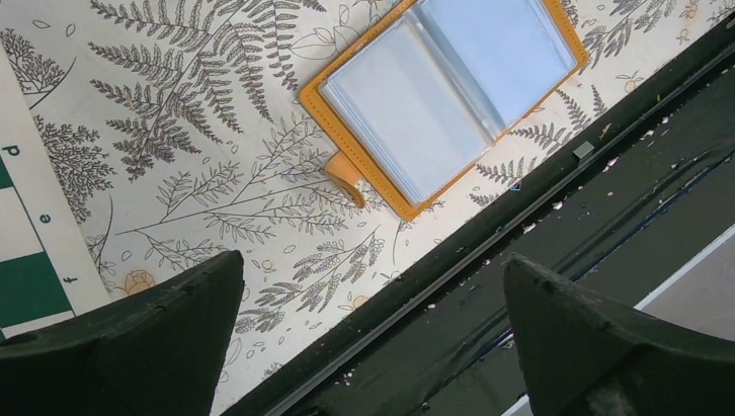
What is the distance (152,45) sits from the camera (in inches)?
8.76

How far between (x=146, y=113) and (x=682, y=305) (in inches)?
16.55

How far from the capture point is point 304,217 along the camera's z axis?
265 millimetres

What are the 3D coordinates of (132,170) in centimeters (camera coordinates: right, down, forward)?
(-12.7, -2.0, 23.6)

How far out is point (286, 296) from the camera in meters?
0.276

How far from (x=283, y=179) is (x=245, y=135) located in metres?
0.033

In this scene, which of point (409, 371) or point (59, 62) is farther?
point (409, 371)

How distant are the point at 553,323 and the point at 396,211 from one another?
0.561 ft

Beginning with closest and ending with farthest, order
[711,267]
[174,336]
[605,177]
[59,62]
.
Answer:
1. [174,336]
2. [59,62]
3. [605,177]
4. [711,267]

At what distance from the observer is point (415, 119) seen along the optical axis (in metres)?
0.253

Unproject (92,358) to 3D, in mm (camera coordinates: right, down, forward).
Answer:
(-45, 25, 72)

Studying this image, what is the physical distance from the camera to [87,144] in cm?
22.8

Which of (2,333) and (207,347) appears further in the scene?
(2,333)

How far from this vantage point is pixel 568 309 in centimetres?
9.7

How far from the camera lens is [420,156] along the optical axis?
0.853 feet

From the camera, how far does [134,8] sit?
8.53 inches

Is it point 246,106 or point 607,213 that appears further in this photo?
point 607,213

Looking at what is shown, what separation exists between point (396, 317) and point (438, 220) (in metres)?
0.074

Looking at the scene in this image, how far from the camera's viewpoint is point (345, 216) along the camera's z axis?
0.888 ft

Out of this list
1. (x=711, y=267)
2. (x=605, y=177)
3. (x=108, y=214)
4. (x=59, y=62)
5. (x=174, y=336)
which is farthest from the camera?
(x=711, y=267)

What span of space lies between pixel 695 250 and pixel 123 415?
402 millimetres

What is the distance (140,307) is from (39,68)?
0.618ft

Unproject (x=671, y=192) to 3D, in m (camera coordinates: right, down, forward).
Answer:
(0.231, -0.011, 0.323)
